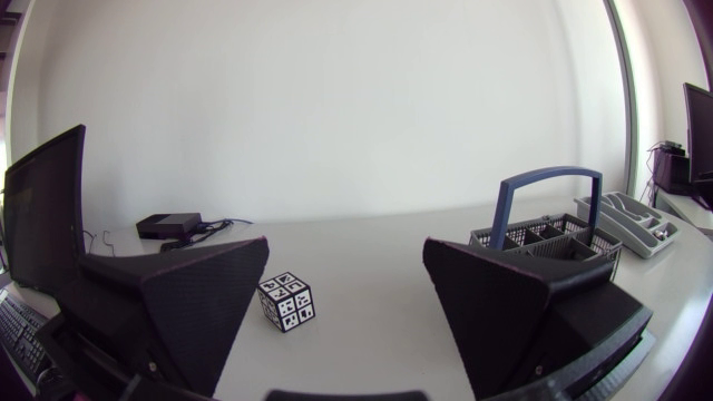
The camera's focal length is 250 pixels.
[INFO] farthest of pixel <294, 144> and the cube @ <286, 302>: pixel <294, 144>
[INFO] distance camera to pixel <443, 106>: 72.0 cm
[INFO] pixel <245, 334> z-depth: 30.3 cm
[INFO] pixel <300, 384> camera range: 22.0 cm
[INFO] estimated depth of pixel <399, 304>: 36.2 cm
[INFO] real distance the cube @ <286, 302> to pixel <399, 304>: 17.6 cm
[INFO] sensor-to-pixel <312, 54> distance: 69.2 cm
[INFO] pixel <450, 316> camera distance: 8.2 cm
